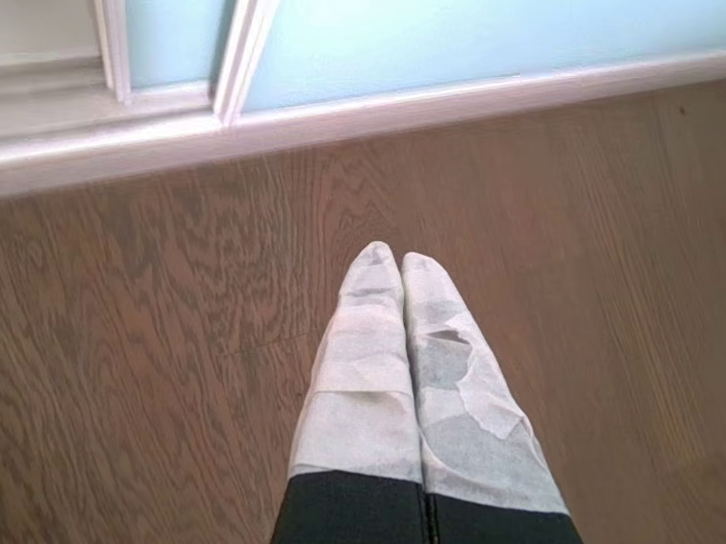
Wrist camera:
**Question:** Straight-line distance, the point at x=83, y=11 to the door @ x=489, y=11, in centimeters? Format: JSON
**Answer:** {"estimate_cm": 39.5}

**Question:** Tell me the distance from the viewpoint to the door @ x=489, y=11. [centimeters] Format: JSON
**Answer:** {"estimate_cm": 57.6}

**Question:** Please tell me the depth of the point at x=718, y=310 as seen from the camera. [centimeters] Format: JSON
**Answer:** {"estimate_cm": 96.0}

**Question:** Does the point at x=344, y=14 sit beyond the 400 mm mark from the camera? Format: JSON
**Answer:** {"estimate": true}

